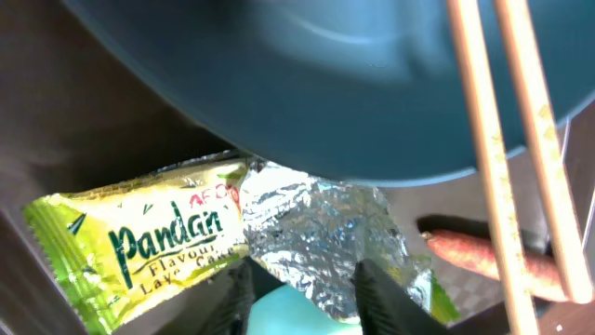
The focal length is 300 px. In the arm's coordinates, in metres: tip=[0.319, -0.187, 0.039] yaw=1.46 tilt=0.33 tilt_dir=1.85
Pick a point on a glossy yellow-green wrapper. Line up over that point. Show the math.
Glossy yellow-green wrapper: at (139, 236)
Spot straight below the gripper: (279, 238)
Offset right in the image ≈ -0.046 m
Offset up in the image ≈ 0.010 m
Image right, in the arm's axes = (cos(yaw), sin(yaw)) = (cos(1.46), sin(1.46)) = (0.111, 0.994)
Image up, in the arm's axes = (-sin(yaw), cos(yaw)) = (-0.994, 0.111)
Move = offset right × image right + offset up × image up = -0.046 × (0.111, 0.994) + 0.010 × (-0.994, 0.111) = (-0.015, -0.045) m
Goal = tip + move = (0.319, -0.187) + (-0.015, -0.045) = (0.304, -0.232) m
Length of the move = √((-0.015)² + (-0.045)²) = 0.047 m
Already lined up (within 0.02 m)? 0.047 ≥ 0.02, so no
